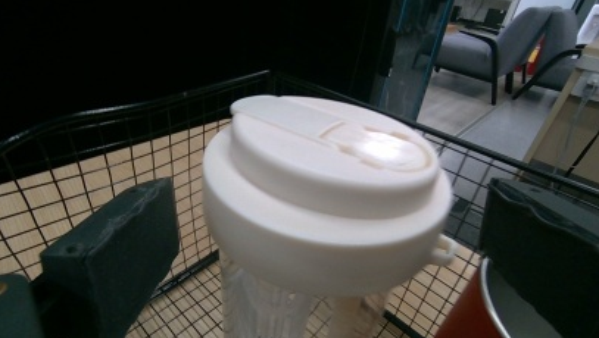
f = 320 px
Seen from the camera, the lidded white cup at [324, 213] lies at a depth of 0.085 metres.
Seen from the camera, the surface at [155, 103] lies at a depth of 0.176 metres.
Seen from the camera, the surface at [417, 206] lies at a depth of 0.087 metres.
Seen from the camera, the surface at [249, 181] lies at a depth of 0.094 metres.
Seen from the camera, the surface at [401, 53] lies at a depth of 1.430 metres.
Seen from the camera, the red can at [467, 316] lies at a depth of 0.123 metres.
In this photo, of the surface at [520, 118] and the surface at [540, 97], the more distant one is the surface at [540, 97].
